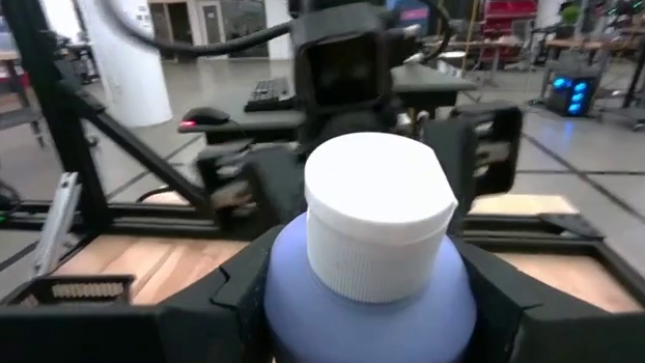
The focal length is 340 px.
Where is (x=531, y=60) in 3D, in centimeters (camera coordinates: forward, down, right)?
(475.7, -172.1, 297.6)

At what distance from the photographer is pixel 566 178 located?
247.9 cm

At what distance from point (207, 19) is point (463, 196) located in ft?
19.083

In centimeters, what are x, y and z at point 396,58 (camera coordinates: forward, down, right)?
(19.4, -7.1, 4.3)

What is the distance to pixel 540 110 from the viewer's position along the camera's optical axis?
421.8 cm

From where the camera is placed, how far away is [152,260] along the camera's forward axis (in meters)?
0.472

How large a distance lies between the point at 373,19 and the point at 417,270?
0.146 metres

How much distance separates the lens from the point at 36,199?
60.3cm

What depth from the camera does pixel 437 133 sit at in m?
0.166

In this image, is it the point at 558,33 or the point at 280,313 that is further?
the point at 558,33

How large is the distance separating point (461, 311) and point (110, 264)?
20.42 inches

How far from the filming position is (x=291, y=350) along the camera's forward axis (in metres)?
0.069

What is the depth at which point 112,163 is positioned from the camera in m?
3.119

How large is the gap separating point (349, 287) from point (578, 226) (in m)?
0.538

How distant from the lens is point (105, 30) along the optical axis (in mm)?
3503

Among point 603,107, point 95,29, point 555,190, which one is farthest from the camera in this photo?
point 603,107

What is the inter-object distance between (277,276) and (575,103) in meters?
4.797

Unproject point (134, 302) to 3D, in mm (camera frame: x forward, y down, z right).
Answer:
(399, 144, -225)

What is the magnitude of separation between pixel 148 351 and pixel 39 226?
0.680 meters

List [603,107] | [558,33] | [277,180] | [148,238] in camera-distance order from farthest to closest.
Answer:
[558,33], [603,107], [148,238], [277,180]

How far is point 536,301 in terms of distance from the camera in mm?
60

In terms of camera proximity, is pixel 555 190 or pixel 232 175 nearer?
pixel 232 175
